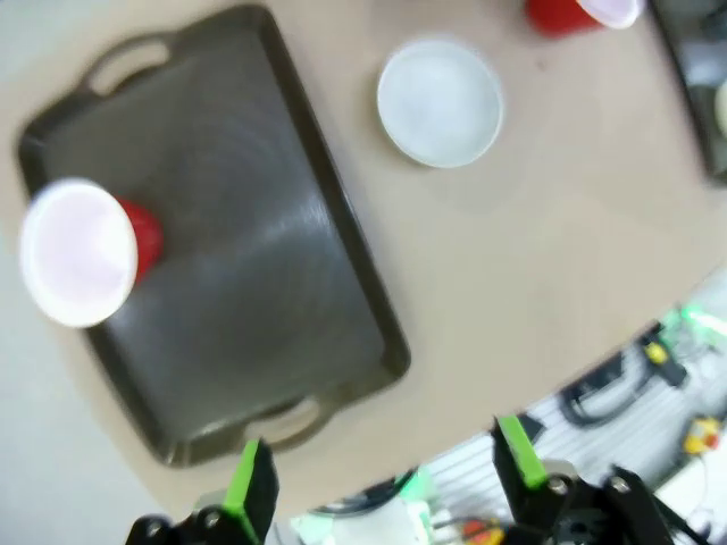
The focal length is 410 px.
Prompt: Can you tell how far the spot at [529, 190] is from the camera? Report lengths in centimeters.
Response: around 40.2 centimeters

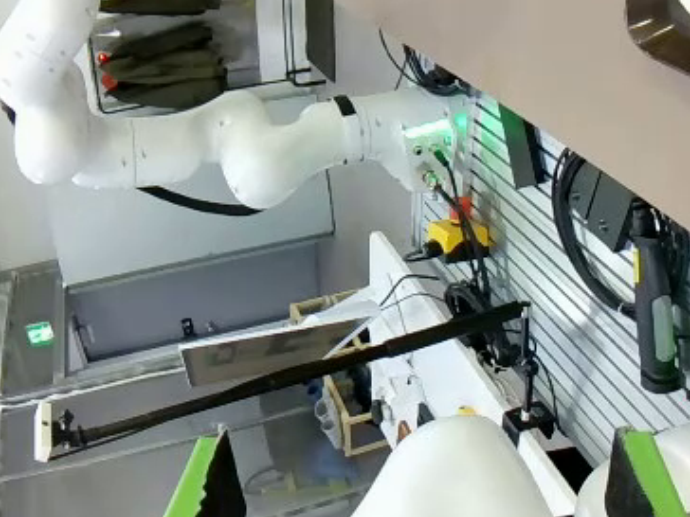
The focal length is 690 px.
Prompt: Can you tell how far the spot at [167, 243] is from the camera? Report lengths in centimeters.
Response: around 446.3 centimeters

